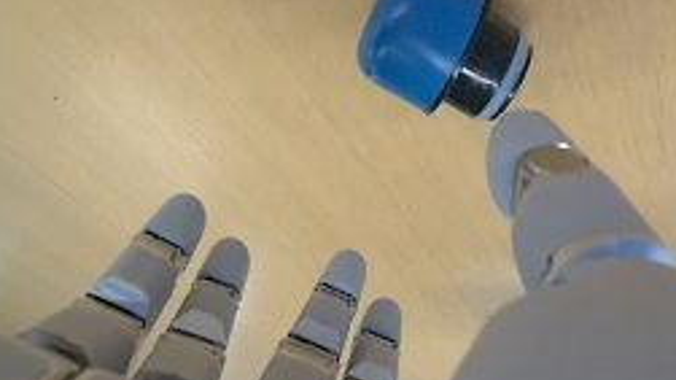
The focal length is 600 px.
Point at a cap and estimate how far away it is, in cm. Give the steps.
Location: (437, 33)
Opposite edges: (376, 0), (522, 81)
Apparent size = sqrt((522 - 376)^2 + (81 - 0)^2) = 167 px
Actual size ≈ 5.3 cm
Distance = focal length * actual size / apparent size = 600 * 5.3 / 167 = 19.0 cm
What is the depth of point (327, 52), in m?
0.258
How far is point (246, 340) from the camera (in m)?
0.703
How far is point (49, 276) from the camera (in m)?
0.725
